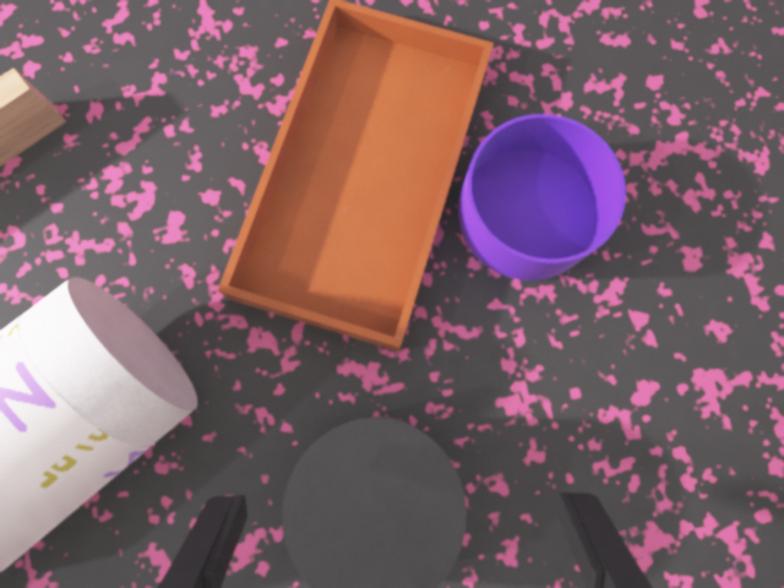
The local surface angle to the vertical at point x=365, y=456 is 90°.
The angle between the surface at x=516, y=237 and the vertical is 90°.
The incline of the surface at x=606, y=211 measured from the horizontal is 90°.
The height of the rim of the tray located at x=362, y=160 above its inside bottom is 1.1 cm.
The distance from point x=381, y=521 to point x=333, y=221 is 9.9 cm.
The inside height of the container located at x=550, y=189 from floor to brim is 2.2 cm.
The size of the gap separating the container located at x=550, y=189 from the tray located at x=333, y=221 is 0.4 cm.
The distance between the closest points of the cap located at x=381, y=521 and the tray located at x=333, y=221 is 2.2 cm.
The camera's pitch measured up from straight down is 12°.
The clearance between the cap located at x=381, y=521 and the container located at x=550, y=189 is 6.0 cm.
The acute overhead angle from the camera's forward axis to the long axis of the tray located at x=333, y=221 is 14°.
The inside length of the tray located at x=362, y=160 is 10.8 cm.
